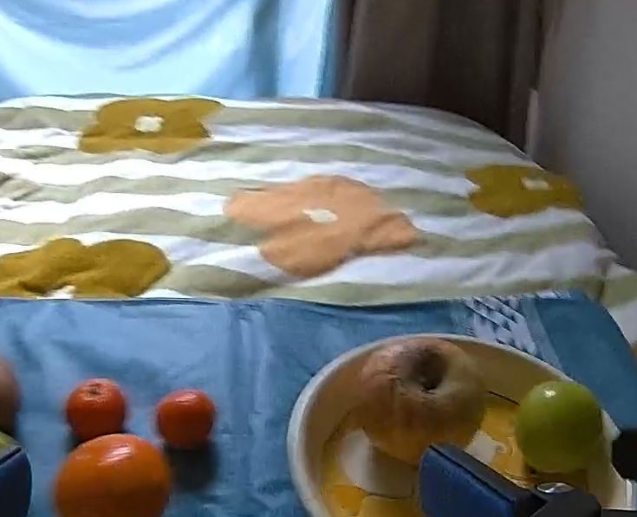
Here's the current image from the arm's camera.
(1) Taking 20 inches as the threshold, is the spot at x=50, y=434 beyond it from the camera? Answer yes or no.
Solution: No.
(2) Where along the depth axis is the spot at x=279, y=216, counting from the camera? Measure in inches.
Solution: Looks like 38.9 inches.
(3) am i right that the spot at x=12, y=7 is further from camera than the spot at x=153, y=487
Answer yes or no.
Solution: Yes.
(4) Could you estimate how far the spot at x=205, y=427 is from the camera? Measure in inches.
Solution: That's 13.9 inches.
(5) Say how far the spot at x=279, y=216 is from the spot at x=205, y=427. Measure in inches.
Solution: They're about 25.7 inches apart.
